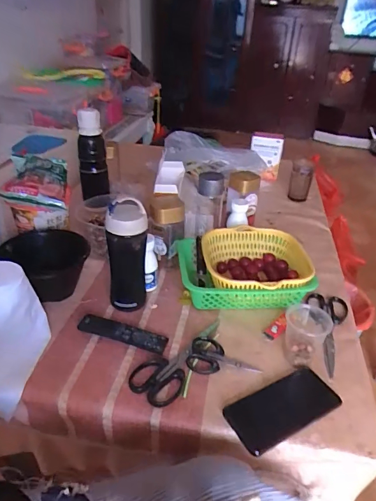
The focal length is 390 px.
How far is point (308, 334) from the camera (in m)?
0.575
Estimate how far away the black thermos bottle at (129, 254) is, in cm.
65.9
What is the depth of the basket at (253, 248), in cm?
75.9
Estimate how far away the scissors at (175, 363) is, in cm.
60.9
